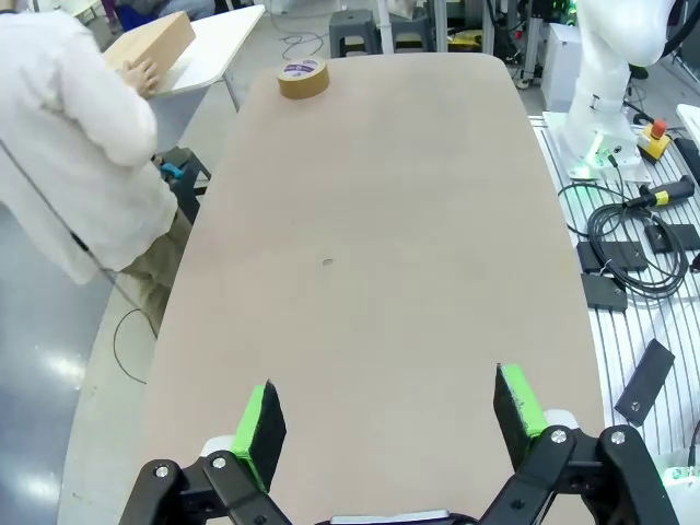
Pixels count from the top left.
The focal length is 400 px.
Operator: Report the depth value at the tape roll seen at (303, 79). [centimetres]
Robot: Approx. 75.0 centimetres
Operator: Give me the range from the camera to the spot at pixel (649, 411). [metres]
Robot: Approx. 0.471 metres
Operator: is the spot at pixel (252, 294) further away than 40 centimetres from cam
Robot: Yes
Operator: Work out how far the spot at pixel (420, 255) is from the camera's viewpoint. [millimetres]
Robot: Approx. 538 millimetres
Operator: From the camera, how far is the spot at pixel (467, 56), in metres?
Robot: Approx. 0.807 metres
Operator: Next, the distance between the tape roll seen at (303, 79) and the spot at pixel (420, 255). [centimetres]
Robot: Approx. 46.6 centimetres
